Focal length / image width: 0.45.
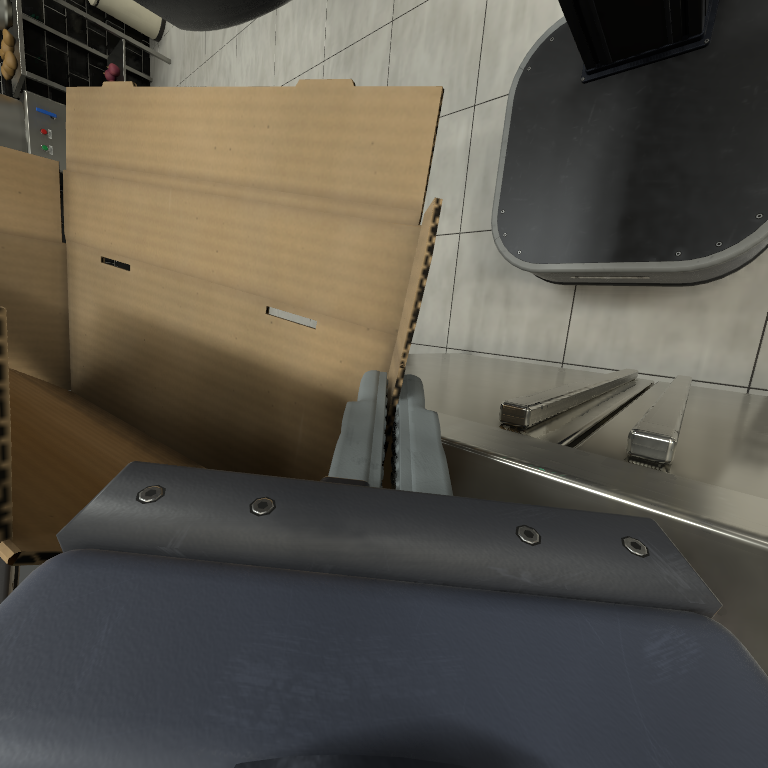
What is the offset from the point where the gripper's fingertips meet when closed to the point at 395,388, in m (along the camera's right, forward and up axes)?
(0.001, -0.027, 0.002)

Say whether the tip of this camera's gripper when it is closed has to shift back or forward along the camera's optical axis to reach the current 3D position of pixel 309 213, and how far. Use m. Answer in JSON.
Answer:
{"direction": "forward", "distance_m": 0.029}

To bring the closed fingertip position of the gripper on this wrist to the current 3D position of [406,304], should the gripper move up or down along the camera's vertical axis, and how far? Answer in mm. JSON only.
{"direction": "up", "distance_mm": 38}

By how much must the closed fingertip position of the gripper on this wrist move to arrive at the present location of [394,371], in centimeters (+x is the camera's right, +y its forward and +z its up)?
(0.1, -1.4, 0.9)

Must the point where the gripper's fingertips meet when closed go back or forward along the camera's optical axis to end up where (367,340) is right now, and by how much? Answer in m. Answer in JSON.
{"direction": "forward", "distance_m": 0.025}

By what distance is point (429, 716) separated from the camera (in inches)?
1.68

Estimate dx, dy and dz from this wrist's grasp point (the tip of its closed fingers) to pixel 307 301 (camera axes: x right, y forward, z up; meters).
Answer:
(-0.045, 0.038, 0.049)

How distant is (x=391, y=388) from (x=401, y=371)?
0.044ft

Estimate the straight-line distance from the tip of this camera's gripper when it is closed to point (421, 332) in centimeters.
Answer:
111.5

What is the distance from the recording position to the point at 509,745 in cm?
4.1

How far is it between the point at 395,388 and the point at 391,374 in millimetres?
25

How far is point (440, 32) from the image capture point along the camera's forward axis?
1.13m

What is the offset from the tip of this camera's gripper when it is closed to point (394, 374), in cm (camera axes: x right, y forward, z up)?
(0.1, -1.7, 0.8)

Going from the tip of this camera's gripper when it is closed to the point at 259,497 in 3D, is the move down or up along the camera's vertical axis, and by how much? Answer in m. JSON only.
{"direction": "down", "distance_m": 0.018}

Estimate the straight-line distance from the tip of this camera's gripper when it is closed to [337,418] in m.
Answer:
0.05

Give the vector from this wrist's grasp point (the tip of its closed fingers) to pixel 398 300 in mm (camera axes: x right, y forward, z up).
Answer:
(4, 14, 44)

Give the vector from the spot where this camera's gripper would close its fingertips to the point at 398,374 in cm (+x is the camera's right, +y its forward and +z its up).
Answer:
(0.2, -2.9, 0.7)

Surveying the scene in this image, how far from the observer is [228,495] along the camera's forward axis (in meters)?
0.07

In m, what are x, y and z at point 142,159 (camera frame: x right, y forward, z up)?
(-0.159, 0.242, 0.148)
